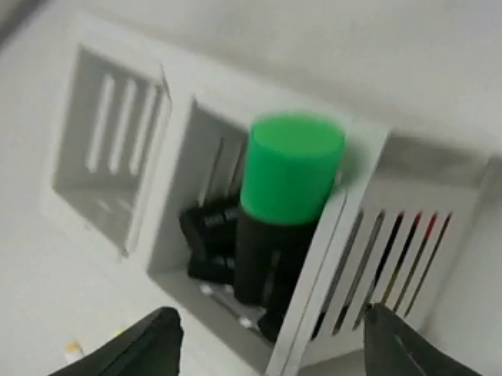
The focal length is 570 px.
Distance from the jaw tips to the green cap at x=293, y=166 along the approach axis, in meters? 0.038 meters.
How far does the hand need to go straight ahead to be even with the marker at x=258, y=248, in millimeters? Close to 36 millimeters.
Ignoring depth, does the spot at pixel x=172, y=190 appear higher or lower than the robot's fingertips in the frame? The spot at pixel x=172, y=190 is higher in the frame.
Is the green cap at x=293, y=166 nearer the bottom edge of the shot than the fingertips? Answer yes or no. No.
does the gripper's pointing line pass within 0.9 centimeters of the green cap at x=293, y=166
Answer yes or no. No
